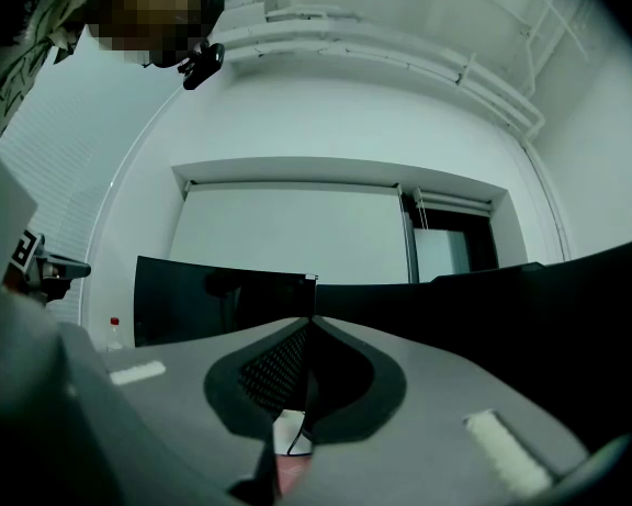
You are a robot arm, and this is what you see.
What's the 3D distance the point at column 200, row 187 to the point at column 352, row 206 (metres)?
0.886 m
Report the point-to-point distance between the point at column 357, row 123 and the point at column 271, row 110. (in metres)
0.532 m
How far does the point at column 271, row 110 lie from the point of view of this shot (metres)?
0.794 m
distance camera the point at column 352, row 206
(in metres)
0.800 m
